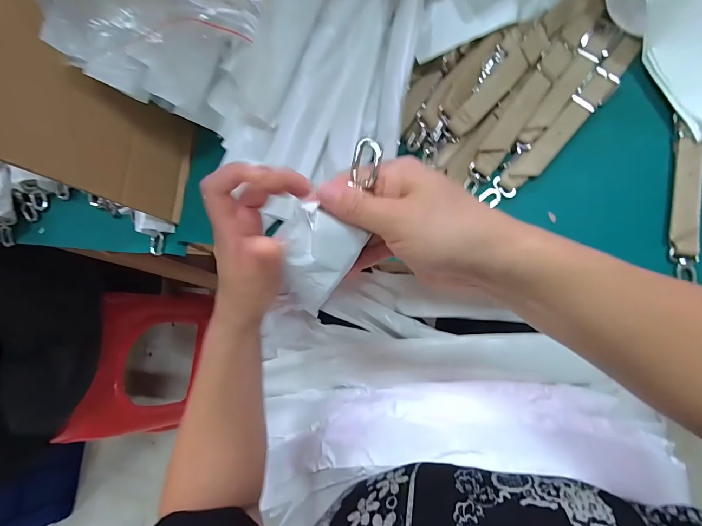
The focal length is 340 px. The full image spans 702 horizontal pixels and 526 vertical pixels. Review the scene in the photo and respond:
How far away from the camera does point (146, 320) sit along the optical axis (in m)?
0.800

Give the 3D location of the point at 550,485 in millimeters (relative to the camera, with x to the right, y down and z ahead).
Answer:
(129, 144, 222)

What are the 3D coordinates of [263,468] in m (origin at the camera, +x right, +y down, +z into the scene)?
(-0.084, 0.198, 0.330)

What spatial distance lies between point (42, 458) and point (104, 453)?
31.8cm

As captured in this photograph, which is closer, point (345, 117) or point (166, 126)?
point (345, 117)

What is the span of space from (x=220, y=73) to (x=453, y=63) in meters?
0.264

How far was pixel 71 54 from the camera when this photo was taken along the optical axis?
32.1cm

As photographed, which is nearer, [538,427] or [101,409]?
[538,427]

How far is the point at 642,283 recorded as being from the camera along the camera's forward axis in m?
0.185

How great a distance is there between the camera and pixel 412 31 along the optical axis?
37.1 cm

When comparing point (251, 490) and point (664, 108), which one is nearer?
point (251, 490)

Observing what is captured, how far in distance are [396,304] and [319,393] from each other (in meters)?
0.162

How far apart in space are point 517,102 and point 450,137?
83 mm

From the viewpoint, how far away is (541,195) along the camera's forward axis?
1.233 feet

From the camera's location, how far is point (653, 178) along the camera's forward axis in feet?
1.199

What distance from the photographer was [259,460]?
326 mm

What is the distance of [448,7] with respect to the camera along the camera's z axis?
403 mm

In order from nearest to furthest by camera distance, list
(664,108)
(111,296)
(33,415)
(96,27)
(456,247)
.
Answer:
(456,247) < (96,27) < (664,108) < (33,415) < (111,296)

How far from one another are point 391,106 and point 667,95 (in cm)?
30.0

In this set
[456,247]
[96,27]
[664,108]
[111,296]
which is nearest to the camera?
[456,247]

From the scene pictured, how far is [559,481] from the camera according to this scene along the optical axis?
22.5 cm

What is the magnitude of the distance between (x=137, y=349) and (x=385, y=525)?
1177mm

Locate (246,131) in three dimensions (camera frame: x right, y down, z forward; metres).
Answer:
(-0.114, -0.143, 0.372)
